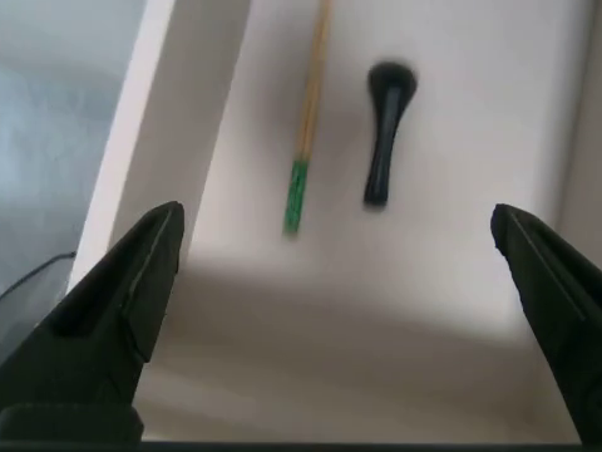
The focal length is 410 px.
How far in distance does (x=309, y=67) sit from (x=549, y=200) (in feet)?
0.834

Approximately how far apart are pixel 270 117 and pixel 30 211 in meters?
0.709

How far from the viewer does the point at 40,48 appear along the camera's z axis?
0.553m

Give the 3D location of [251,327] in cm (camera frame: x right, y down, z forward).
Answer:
(-4.7, 9.4, 38.4)

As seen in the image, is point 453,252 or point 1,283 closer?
point 453,252

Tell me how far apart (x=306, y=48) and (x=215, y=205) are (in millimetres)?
176

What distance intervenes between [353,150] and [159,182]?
17.9 centimetres

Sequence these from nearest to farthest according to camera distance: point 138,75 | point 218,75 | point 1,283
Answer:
point 138,75, point 218,75, point 1,283

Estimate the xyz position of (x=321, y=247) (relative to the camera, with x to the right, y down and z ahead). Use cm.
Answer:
(1.9, 2.0, 38.3)

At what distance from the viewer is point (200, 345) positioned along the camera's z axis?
38.5 cm

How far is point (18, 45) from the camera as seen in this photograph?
0.570 meters

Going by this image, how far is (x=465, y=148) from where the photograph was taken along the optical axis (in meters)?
0.374

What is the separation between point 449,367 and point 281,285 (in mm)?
171

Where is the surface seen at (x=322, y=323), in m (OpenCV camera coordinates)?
(0.020, 0.090, 0.379)

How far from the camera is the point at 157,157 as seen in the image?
0.288 metres

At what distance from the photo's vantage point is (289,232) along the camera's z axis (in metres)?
0.386

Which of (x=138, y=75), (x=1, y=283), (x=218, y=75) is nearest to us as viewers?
(x=138, y=75)

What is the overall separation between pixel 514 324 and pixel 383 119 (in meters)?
0.220

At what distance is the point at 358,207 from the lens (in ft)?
1.252

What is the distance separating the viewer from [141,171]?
0.271m

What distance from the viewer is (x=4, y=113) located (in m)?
0.878

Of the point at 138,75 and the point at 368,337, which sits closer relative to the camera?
the point at 138,75

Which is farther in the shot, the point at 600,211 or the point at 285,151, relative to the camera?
the point at 285,151
